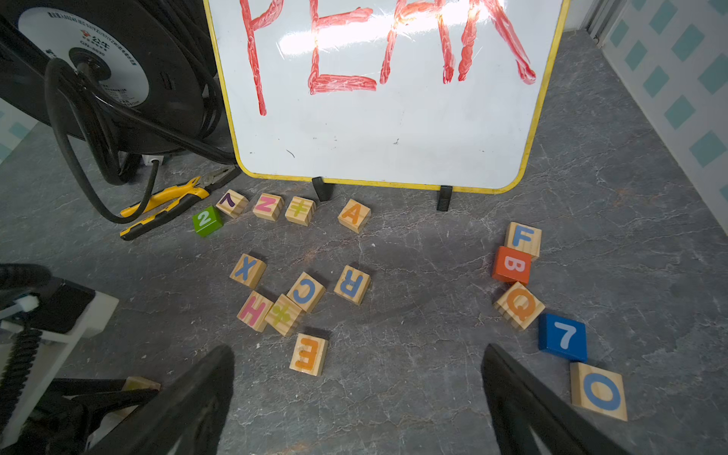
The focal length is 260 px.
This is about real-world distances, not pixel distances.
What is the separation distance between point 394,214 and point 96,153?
0.40 metres

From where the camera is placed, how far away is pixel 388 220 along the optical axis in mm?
318

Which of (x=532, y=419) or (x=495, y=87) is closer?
(x=532, y=419)

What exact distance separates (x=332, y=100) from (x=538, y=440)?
302 mm

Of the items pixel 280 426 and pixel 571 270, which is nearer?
pixel 280 426

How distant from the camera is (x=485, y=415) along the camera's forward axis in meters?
0.22

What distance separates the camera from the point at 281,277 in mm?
303

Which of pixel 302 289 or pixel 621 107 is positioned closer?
pixel 302 289

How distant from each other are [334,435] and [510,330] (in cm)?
18.5

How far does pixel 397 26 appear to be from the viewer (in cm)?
25.3

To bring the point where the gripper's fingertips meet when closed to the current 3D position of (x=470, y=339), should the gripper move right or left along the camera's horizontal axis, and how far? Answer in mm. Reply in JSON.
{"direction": "right", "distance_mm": 107}

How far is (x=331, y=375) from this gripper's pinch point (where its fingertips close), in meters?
0.18

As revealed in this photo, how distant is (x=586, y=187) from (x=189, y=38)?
1.647ft

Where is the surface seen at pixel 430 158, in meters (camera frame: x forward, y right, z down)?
(0.295, 0.084, -0.067)

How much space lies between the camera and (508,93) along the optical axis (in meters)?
0.26

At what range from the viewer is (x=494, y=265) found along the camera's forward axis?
0.869 ft

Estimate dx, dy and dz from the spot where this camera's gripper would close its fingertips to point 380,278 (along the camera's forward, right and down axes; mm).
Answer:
(190, 24, 10)

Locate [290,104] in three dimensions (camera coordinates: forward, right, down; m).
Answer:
(0.306, -0.081, -0.130)

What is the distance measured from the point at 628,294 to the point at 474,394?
6.82 inches

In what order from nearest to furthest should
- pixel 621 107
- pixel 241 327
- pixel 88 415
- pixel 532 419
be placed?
pixel 532 419 → pixel 88 415 → pixel 241 327 → pixel 621 107

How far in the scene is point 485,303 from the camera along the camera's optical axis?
256 millimetres

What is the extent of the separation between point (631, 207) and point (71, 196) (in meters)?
0.80

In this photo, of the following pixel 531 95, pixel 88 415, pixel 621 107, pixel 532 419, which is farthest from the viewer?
pixel 621 107

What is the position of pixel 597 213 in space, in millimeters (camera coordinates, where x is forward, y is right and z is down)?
(282, 266, -7)

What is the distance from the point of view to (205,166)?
1.371 feet

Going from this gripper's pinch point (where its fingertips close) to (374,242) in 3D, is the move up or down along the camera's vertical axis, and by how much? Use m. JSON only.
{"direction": "up", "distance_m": 0.026}

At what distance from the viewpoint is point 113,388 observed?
22.2 cm
